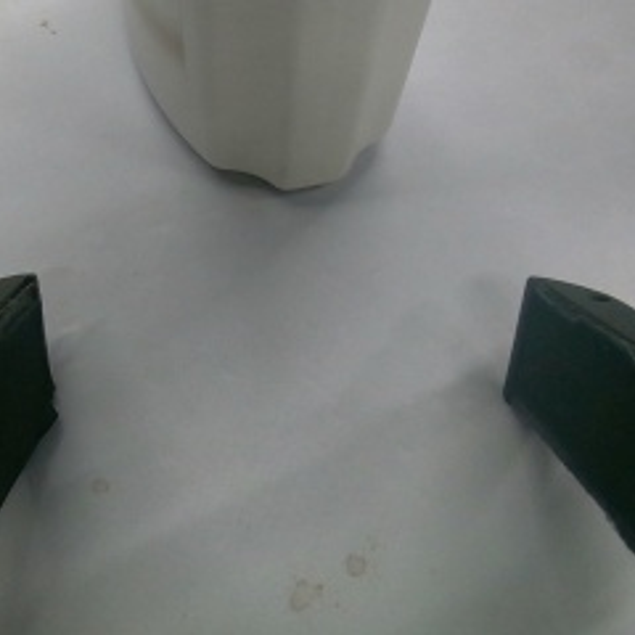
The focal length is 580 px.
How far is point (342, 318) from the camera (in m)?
0.112
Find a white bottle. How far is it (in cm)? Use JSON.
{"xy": [273, 72], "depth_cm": 9.6}
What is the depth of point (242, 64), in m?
0.097
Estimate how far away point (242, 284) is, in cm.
11.4
